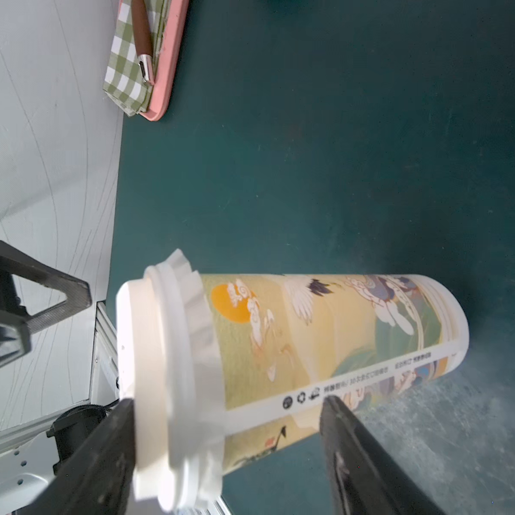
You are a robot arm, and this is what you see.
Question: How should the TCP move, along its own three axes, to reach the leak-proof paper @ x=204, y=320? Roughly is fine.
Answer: Left: 1 centimeter, then up: 3 centimeters, then forward: 1 centimeter

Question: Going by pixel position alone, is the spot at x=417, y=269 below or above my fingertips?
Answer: Above

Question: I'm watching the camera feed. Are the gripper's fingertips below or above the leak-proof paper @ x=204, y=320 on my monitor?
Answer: Below

